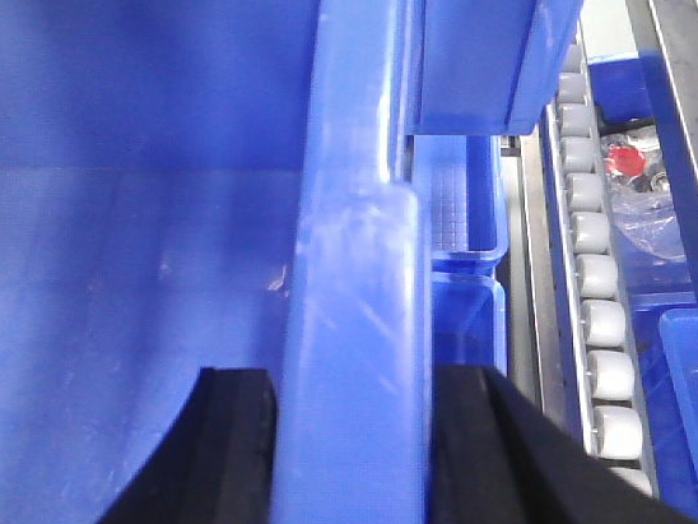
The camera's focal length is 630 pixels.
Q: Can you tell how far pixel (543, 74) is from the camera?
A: About 41.9 cm.
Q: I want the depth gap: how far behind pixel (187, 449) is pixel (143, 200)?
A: About 21.6 cm.
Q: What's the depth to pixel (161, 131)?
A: About 28.4 cm.
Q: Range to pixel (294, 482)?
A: About 8.4 cm.
